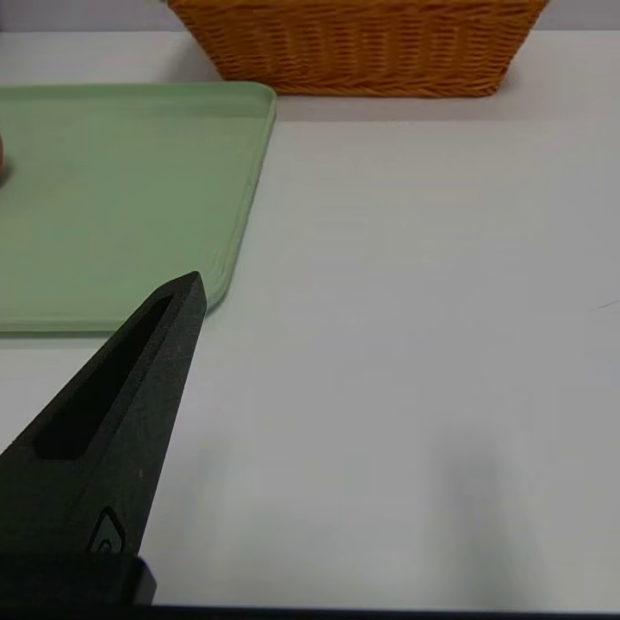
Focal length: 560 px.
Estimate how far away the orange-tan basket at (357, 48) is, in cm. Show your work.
Real size ≈ 23.4 cm
Edge pixels: (203, 48), (517, 48)
Apparent size = 517 − 203 = 314 px
Distance = focal length × real size ÷ apparent size = 560 × 23.4 ÷ 314 = 41.7 cm
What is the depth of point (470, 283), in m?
0.289
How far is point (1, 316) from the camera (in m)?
0.272
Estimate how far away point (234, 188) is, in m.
0.351
